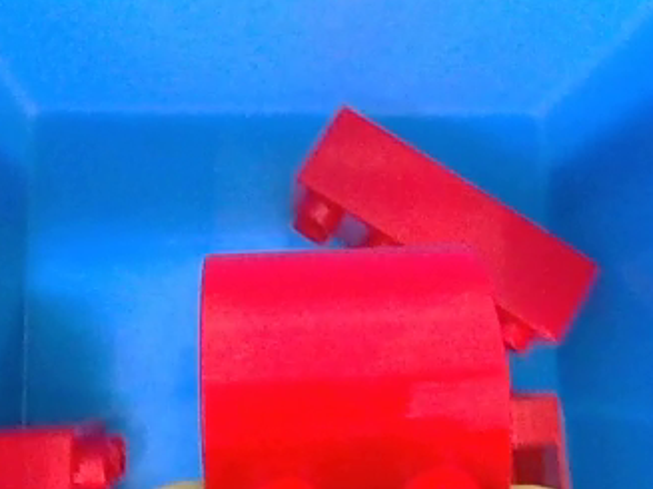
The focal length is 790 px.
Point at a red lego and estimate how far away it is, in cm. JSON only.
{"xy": [358, 418], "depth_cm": 7.7}
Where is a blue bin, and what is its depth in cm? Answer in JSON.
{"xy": [56, 8], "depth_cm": 13.8}
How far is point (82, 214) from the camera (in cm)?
18.0
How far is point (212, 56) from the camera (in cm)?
15.8
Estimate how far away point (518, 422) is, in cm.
15.7
